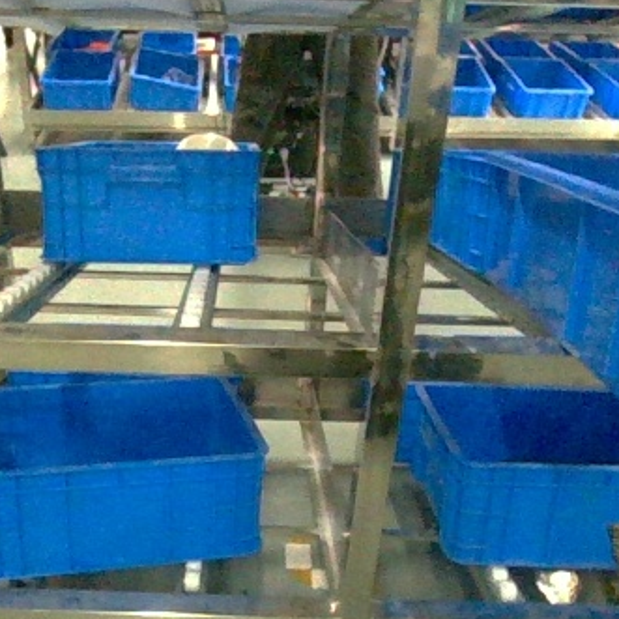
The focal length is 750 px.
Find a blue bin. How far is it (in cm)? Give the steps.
Position in the image: (144, 202)
Edge pixels: (43, 202), (257, 202)
Size in pixels = 257 − 43 = 214 px
Actual size ≈ 29.7 cm
Depth = focal length × actual size / size in pixels = 750 × 29.7 / 214 = 104.1 cm
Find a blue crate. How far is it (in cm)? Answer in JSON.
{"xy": [92, 477], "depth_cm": 98.4}
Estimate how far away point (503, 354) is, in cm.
76.6
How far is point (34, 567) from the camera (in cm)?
101.1
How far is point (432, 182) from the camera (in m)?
0.695
